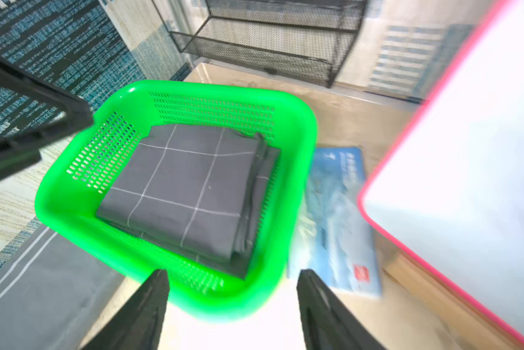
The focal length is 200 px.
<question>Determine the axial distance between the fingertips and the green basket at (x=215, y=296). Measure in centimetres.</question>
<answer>around 6.1 centimetres</answer>
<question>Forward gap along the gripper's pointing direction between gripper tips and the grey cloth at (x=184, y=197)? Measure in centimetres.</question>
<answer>around 21.1 centimetres</answer>
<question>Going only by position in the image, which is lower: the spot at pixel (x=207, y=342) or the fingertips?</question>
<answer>the spot at pixel (x=207, y=342)</answer>
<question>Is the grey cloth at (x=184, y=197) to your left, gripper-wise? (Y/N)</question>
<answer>Y</answer>
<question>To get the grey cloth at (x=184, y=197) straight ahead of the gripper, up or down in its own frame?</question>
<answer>down</answer>
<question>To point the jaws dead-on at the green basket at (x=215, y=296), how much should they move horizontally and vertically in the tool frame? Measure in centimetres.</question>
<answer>1.8 centimetres left, 10.3 centimetres down</answer>
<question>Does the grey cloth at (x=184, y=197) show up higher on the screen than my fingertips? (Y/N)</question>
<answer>Y</answer>
